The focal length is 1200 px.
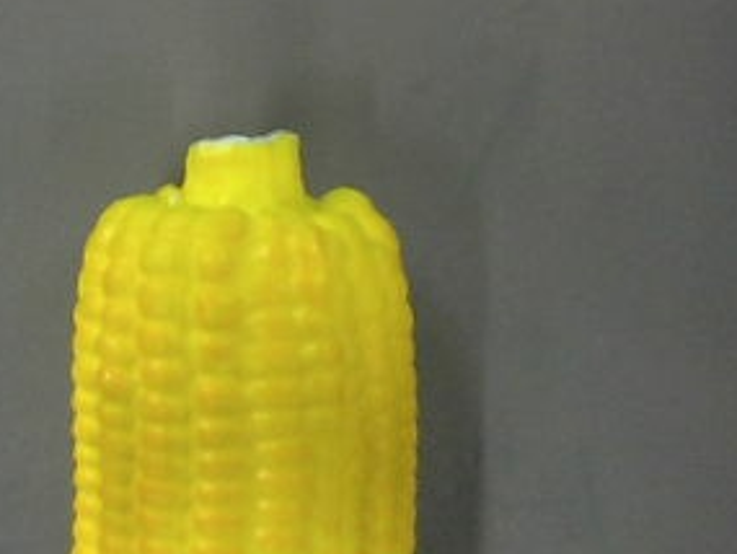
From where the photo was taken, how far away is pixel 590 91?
0.21 m

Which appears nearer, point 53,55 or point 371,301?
point 371,301

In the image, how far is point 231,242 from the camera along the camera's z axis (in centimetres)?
16.5

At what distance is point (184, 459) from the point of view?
164mm

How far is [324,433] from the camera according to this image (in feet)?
0.54

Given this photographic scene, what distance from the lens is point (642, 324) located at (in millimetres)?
217

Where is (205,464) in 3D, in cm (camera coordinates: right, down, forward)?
(-2.2, 2.5, 16.3)

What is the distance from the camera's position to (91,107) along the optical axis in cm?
19.9

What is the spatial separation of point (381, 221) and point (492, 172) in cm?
3.6

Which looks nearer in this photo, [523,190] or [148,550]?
[148,550]

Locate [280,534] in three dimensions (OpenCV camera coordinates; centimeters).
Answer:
(-1.2, 3.5, 16.5)

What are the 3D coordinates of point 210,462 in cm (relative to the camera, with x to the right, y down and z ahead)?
(-2.1, 2.5, 16.3)

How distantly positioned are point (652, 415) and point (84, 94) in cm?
11.3

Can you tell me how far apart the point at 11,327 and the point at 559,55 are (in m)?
0.10

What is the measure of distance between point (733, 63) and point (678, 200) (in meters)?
0.03

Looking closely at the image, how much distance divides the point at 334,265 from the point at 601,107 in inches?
2.67

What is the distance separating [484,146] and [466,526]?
66mm

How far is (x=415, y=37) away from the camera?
0.673ft

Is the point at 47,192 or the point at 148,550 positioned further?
the point at 47,192

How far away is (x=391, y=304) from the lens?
6.87 inches

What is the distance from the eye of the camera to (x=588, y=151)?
0.694 ft
